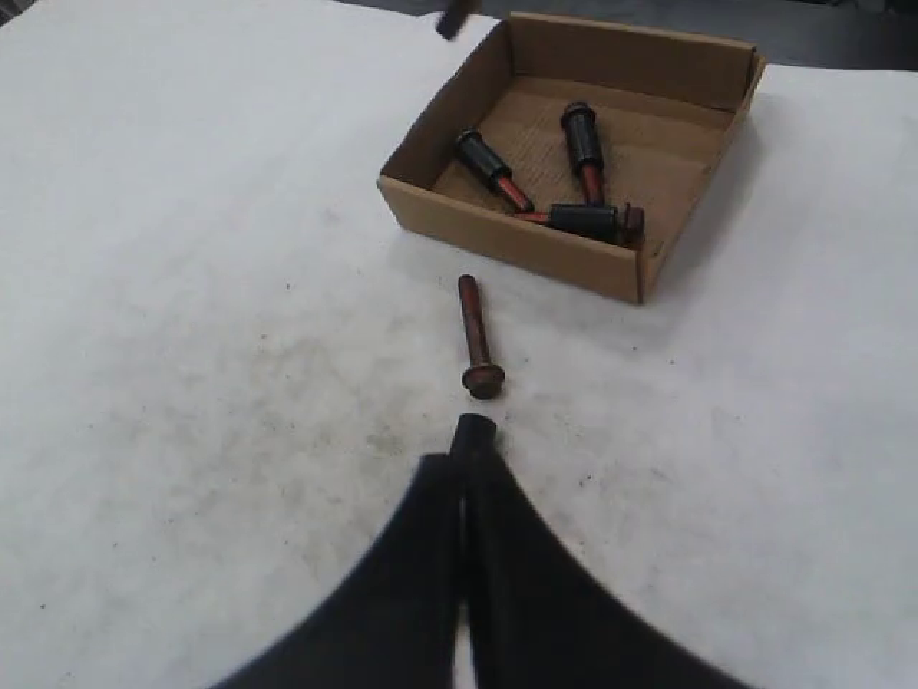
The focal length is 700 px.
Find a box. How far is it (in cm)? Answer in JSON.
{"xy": [502, 237], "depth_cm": 35.9}
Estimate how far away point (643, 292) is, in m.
0.338
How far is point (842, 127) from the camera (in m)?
0.381
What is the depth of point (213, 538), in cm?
32.5
